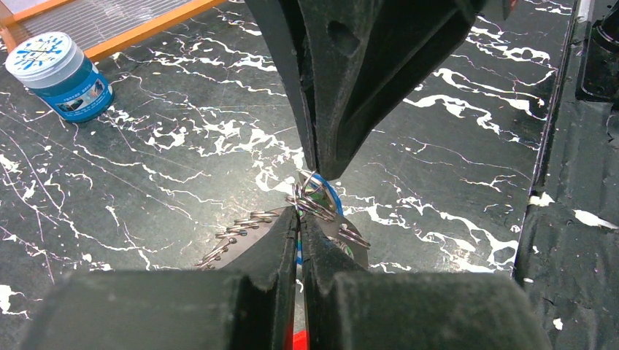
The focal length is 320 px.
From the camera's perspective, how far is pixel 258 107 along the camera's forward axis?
335mm

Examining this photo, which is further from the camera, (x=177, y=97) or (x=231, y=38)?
(x=231, y=38)

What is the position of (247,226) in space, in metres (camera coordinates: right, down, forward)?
(-0.029, 0.025, 0.161)

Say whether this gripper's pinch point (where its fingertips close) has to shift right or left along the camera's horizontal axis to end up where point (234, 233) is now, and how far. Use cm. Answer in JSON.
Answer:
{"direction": "left", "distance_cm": 3.3}

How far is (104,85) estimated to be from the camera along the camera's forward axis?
35.0 cm

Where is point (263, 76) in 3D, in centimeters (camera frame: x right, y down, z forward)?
(-4.6, -11.6, 36.0)

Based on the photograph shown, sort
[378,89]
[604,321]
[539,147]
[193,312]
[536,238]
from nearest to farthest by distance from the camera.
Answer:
[193,312] < [378,89] < [604,321] < [536,238] < [539,147]

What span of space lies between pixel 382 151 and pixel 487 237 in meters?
0.11

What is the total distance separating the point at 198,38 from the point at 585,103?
438 millimetres

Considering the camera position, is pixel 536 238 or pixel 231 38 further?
pixel 231 38

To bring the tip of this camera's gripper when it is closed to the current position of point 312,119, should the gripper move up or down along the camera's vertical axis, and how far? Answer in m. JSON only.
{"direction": "up", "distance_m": 0.038}

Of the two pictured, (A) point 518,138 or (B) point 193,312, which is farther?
(A) point 518,138

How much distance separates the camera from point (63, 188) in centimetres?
30.4

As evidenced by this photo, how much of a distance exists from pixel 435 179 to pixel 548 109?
0.14m

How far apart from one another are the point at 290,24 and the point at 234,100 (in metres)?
0.28

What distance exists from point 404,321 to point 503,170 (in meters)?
0.29

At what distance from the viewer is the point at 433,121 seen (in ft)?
0.99

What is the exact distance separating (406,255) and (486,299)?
22.2 centimetres

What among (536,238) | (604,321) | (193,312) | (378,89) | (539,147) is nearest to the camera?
(193,312)

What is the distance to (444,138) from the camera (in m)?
0.29

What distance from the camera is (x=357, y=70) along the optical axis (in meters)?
0.08

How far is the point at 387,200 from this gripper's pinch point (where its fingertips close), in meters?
0.14

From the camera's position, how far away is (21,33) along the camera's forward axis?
40.9cm

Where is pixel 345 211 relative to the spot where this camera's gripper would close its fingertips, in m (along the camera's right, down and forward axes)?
(0.037, 0.010, 0.114)

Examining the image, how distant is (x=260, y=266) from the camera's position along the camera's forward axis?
8.0cm

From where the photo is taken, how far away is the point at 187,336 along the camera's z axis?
29 millimetres

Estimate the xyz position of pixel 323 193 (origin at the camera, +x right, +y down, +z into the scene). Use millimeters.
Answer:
(9, 7, 153)
